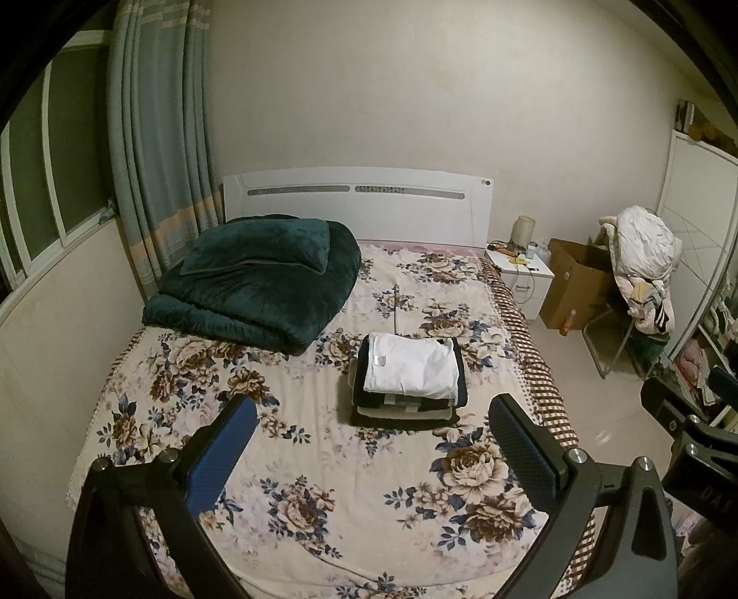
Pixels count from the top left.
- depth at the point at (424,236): 181.1 centimetres
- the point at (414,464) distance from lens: 67.6 centimetres
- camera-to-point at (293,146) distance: 156.0 centimetres
